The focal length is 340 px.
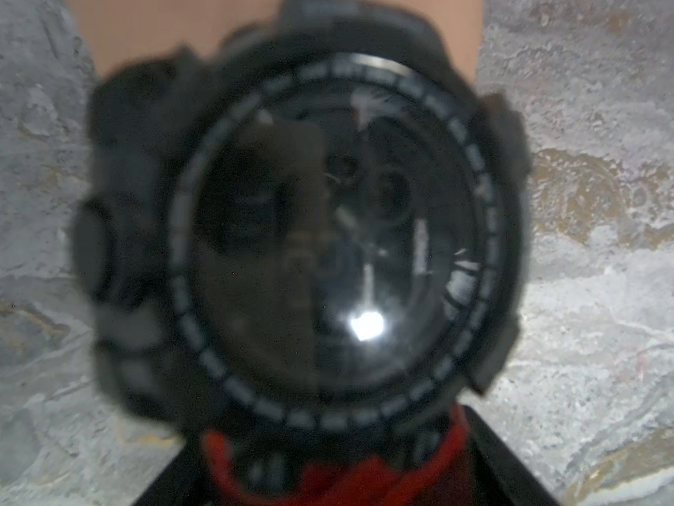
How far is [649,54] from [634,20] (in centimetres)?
1.1

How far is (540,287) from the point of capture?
0.108 metres

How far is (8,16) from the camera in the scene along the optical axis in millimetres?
93

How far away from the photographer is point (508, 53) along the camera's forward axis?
0.324 feet

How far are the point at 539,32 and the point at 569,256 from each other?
0.216 ft

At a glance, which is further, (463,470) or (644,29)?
(644,29)

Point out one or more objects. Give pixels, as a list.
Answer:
- watch (328, 242)

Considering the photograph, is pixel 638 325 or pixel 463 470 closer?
pixel 463 470

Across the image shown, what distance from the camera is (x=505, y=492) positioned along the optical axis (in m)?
0.065

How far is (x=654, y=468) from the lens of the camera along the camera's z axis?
11.7cm

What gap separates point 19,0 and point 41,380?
102 mm

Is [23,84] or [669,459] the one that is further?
[669,459]

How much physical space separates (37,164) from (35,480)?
3.52 inches

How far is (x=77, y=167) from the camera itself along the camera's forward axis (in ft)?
0.322

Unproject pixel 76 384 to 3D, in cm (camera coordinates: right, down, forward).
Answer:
(-7.8, 3.7, 10.6)

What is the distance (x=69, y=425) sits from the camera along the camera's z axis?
10.7 cm

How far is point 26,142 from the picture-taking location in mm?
97

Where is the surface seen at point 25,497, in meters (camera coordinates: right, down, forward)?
(-0.095, 0.070, 0.109)
